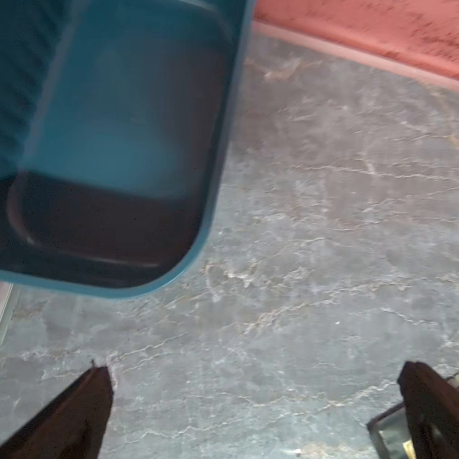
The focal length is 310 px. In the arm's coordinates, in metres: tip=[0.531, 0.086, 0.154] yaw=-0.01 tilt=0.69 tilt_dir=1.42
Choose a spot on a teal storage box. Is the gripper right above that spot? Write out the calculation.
Teal storage box: pixel (128, 117)
Spot straight below the gripper: (236, 320)
Gap right in the picture: about -0.090 m
Gap up in the picture: about 0.149 m
Picture right, in the arm's axes = (cos(yaw), sin(yaw)) = (cos(-0.01), sin(-0.01)) = (1.000, -0.010)
Picture up, in the arm's axes = (-sin(yaw), cos(yaw)) = (0.010, 1.000)
Move = gap right * picture right + gap up * picture up = -0.090 * (1.000, -0.010) + 0.149 * (0.010, 1.000) = (-0.089, 0.150) m
New position = tip + move = (0.531, 0.086) + (-0.089, 0.150) = (0.442, 0.236) m
Distance to move = sqrt((-0.089)^2 + 0.150^2) = 0.174 m
Lined up (within 0.02 m)? 0.174 >= 0.02, so no
